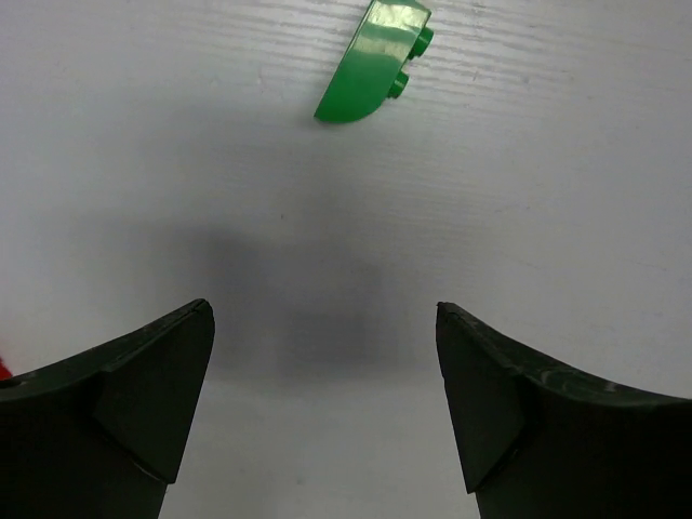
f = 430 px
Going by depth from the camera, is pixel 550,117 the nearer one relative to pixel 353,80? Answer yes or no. No.
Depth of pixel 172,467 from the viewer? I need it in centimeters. 11.4 cm.
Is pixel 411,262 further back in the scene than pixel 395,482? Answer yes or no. No.
